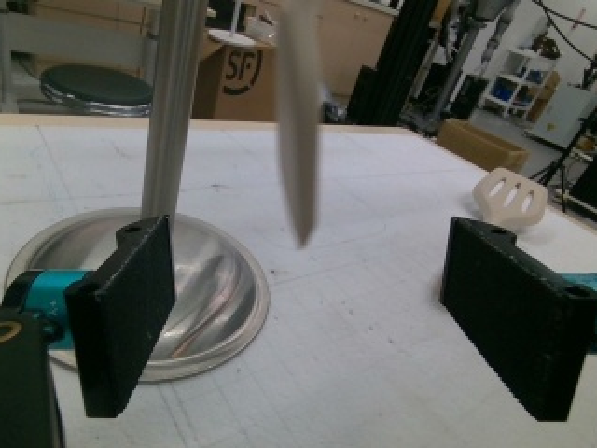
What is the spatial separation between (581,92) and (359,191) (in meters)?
4.198

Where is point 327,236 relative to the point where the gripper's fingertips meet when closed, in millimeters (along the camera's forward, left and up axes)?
(234, -22, -3)

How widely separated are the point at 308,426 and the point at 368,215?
0.801 feet

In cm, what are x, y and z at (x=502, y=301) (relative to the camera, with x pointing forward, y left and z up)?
(8.4, -4.1, -1.6)

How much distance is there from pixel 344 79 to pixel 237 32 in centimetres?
165.5

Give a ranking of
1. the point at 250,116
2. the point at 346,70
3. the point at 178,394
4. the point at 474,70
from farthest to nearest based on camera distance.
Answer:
the point at 474,70 → the point at 346,70 → the point at 250,116 → the point at 178,394

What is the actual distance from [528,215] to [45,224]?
0.472 m

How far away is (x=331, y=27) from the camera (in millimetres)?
3023

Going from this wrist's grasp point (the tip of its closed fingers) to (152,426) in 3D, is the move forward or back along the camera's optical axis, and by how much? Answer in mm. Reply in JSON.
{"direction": "forward", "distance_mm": 55}

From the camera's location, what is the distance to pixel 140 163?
359mm

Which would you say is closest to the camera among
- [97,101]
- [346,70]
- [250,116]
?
[97,101]

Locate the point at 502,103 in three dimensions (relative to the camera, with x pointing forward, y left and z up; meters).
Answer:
(4.310, -2.096, 1.243)

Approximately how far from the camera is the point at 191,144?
1.386ft

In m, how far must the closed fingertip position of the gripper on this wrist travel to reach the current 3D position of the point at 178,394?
0.117

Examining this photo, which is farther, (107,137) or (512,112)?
(512,112)

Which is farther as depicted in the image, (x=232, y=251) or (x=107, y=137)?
(x=107, y=137)

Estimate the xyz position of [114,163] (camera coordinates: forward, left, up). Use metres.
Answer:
(0.345, 0.162, 0.053)

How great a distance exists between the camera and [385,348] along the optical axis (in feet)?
0.835

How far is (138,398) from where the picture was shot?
17.7 cm

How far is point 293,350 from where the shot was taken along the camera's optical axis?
0.230 meters

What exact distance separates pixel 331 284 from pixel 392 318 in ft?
0.155

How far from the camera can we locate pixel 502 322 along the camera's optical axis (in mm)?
84

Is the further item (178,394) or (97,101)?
(97,101)

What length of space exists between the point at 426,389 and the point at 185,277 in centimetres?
15.6

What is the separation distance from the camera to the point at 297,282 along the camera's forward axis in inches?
11.11

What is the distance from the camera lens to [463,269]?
98mm

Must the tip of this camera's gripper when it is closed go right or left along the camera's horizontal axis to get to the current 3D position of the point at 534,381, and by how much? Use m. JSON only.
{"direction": "right", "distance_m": 0.041}
